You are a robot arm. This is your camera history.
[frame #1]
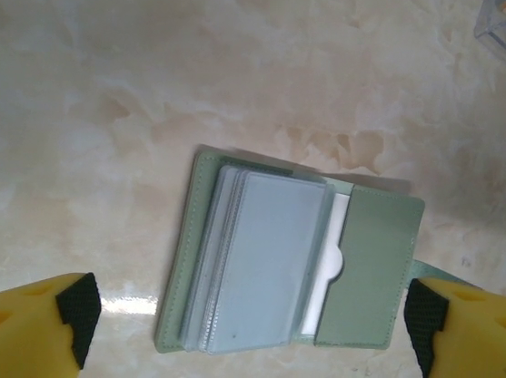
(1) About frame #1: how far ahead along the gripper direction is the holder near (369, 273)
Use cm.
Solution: About 11.3 centimeters.
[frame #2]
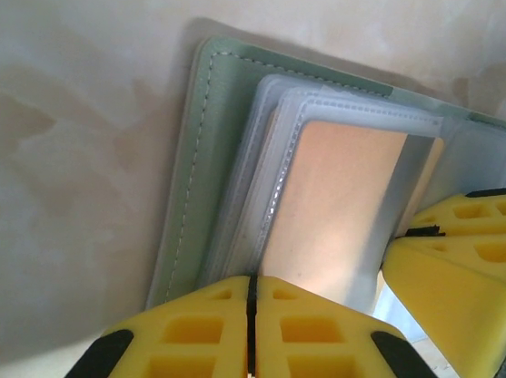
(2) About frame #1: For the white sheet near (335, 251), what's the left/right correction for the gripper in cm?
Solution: 5.2 centimeters to the right.
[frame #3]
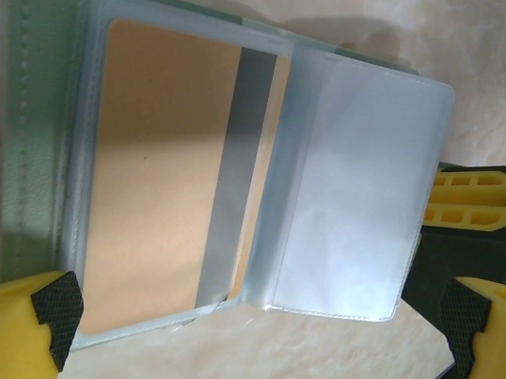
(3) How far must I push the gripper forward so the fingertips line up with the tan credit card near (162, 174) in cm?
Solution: About 1.9 centimeters.
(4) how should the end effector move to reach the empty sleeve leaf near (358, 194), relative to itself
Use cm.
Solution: 3.5 centimeters to the right, 0.2 centimeters up and 4.6 centimeters forward.
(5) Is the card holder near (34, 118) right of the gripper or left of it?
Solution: Left.
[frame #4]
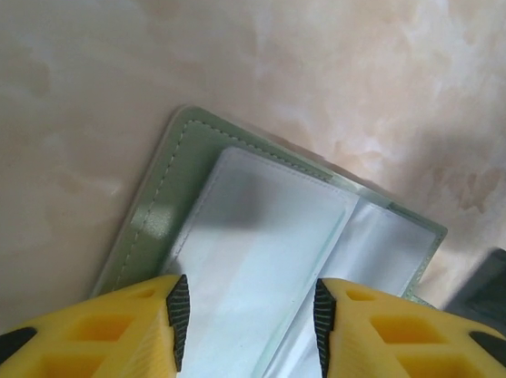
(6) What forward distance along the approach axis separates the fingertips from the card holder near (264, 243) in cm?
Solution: About 2.1 centimeters.
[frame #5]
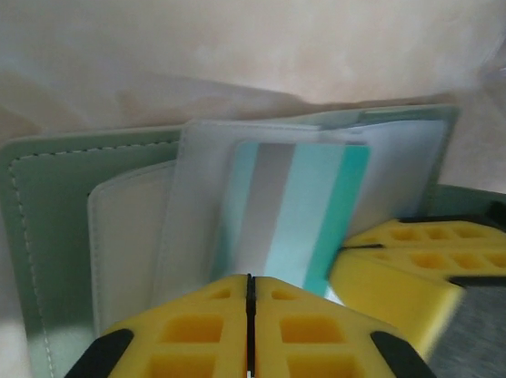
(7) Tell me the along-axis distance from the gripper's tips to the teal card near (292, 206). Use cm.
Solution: About 2.2 centimeters.
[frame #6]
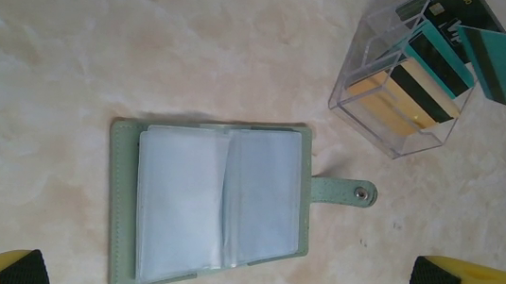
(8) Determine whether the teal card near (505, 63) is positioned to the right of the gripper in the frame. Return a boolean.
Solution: True
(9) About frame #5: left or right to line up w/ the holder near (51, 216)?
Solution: Left.
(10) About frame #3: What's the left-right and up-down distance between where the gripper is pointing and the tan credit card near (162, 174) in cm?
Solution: 2.7 centimeters to the left and 2.4 centimeters up.
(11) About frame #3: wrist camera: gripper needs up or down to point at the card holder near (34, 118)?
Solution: Up.
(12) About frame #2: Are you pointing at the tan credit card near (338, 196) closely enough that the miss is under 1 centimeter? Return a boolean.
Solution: False
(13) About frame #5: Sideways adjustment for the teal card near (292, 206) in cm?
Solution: 1.2 centimeters to the right.
